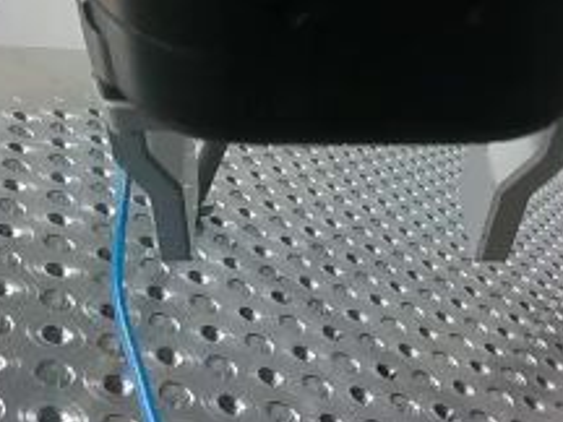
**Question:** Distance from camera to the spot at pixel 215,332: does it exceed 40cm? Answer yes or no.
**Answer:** No

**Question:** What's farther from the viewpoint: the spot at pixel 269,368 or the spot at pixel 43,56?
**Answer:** spot at pixel 43,56

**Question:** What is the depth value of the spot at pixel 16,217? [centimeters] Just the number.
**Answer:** 22.6

